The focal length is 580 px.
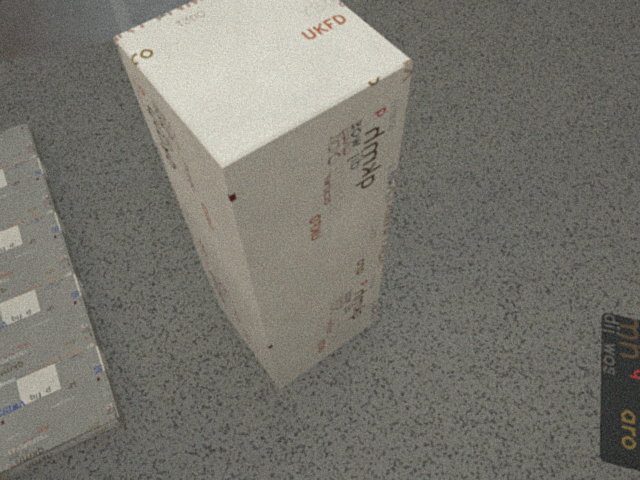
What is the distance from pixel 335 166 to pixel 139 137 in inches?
10.73

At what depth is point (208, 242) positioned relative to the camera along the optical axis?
0.248 m

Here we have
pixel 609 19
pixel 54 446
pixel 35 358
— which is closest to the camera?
pixel 54 446

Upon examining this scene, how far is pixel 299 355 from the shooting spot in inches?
11.82

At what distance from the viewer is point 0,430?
0.302 meters

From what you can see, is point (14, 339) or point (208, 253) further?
point (14, 339)

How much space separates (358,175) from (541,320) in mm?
192

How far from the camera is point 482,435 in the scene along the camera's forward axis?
1.005 ft

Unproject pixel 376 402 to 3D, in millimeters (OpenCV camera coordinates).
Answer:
(31, 89, 317)

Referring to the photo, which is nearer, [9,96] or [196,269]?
[196,269]

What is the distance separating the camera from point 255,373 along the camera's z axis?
0.327 meters

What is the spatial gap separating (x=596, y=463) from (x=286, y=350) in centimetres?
17.0

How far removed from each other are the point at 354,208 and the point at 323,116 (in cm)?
6.0

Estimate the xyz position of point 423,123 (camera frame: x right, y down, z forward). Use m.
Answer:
(0.075, -0.085, 0.423)

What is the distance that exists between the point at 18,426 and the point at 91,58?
29.4 cm

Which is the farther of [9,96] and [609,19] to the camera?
[609,19]

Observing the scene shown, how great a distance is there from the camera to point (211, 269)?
289mm

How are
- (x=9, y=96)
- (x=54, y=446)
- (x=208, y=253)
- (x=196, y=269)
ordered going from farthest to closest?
(x=9, y=96) → (x=196, y=269) → (x=54, y=446) → (x=208, y=253)

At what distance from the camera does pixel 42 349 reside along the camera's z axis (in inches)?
12.78

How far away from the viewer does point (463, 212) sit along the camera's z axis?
0.381 m

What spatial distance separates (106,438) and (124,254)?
11.4 centimetres

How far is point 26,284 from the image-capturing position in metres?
0.346

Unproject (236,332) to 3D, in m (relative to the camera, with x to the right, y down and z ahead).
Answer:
(-0.049, 0.054, 0.340)
